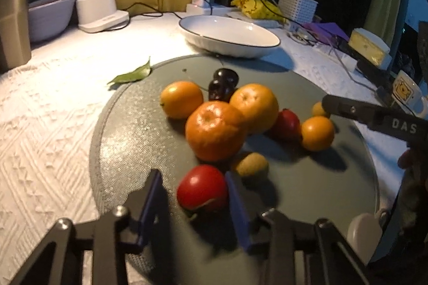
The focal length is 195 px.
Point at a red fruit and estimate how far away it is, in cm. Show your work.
Location: (202, 188)
Endpoints: (176, 190), (227, 187)
Apparent size = √((227 − 176)² + (190 − 187)²) = 51 px
Physical size ≈ 2.9 cm
Distance = focal length × physical size / apparent size = 195 × 2.9 / 51 = 11.1 cm
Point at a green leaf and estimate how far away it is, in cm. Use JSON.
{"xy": [133, 75], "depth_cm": 21.5}
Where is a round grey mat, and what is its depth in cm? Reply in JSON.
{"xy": [305, 192], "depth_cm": 13.4}
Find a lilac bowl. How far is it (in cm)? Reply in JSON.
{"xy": [49, 17], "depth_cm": 24.8}
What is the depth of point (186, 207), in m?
0.102
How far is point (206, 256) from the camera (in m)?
0.099
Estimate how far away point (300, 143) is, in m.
0.163
